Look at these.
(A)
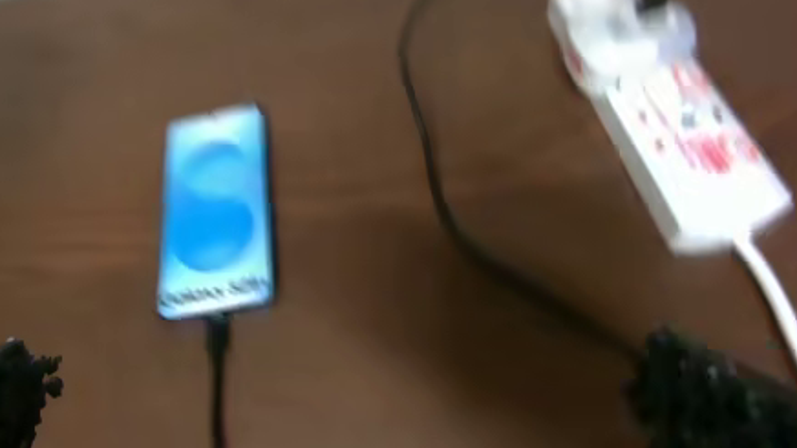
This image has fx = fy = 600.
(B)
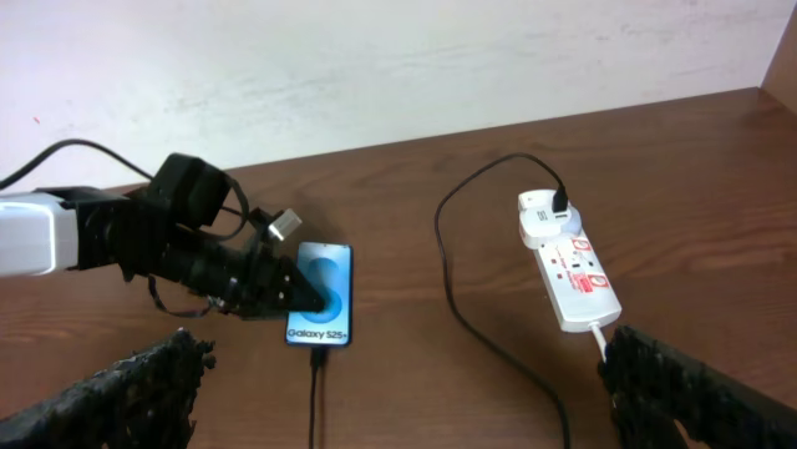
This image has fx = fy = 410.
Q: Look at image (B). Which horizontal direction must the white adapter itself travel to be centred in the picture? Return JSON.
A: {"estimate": "left"}
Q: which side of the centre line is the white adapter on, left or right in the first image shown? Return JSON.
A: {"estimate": "right"}
